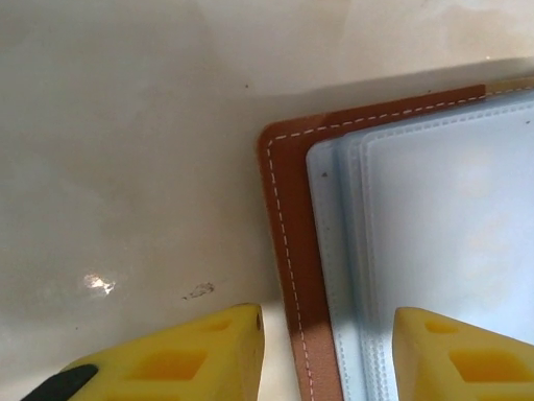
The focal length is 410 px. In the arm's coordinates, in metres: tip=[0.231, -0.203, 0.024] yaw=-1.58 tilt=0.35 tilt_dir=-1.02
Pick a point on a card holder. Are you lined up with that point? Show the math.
Card holder: at (505, 214)
Where the gripper would land: (323, 314)
Gap right in the image ≈ 0.044 m
Gap up in the image ≈ 0.022 m
Image right, in the arm's axes = (cos(yaw), sin(yaw)) = (cos(-1.58), sin(-1.58)) = (-0.009, -1.000)
Image up, in the arm's axes = (-sin(yaw), cos(yaw)) = (1.000, -0.009)
Move = gap right × image right + gap up × image up = 0.044 × (-0.009, -1.000) + 0.022 × (1.000, -0.009) = (0.022, -0.044) m
New position = tip + move = (0.231, -0.203) + (0.022, -0.044) = (0.253, -0.247) m
Length of the move = √(0.022² + (-0.044)²) = 0.049 m
Lined up (within 0.02 m)? 0.049 ≥ 0.02, so no
